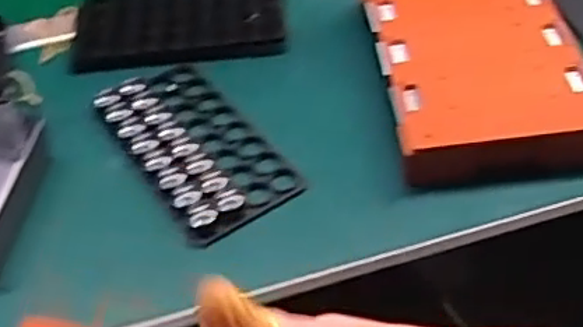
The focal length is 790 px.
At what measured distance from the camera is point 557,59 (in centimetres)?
62.3

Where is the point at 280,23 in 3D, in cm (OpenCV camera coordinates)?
(-1.0, -13.0, 73.0)

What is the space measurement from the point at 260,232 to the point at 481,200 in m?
0.169

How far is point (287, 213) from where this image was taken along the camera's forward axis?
1.958 feet

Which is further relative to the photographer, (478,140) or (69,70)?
(69,70)

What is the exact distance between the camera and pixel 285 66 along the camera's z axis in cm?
72.0

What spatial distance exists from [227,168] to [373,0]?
20.9 cm

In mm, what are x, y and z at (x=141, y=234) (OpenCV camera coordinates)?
(-108, 51, 583)

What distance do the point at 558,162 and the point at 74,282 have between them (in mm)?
363

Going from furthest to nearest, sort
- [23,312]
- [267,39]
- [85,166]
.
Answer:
[267,39]
[85,166]
[23,312]

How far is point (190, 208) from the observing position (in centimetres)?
58.9

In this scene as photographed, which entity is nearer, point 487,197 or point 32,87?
point 487,197

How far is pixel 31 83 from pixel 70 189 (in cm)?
15.2

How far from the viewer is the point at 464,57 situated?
637 millimetres

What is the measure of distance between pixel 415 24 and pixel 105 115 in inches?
10.68

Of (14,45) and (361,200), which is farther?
(14,45)

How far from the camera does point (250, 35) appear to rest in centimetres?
71.8

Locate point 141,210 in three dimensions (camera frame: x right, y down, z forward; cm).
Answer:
(-11.1, 3.5, 59.6)

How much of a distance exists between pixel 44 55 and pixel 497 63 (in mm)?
420

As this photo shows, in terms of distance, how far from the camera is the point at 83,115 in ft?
2.211

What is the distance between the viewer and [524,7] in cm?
66.9

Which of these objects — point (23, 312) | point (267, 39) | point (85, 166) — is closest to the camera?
point (23, 312)

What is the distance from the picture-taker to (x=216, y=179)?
606mm
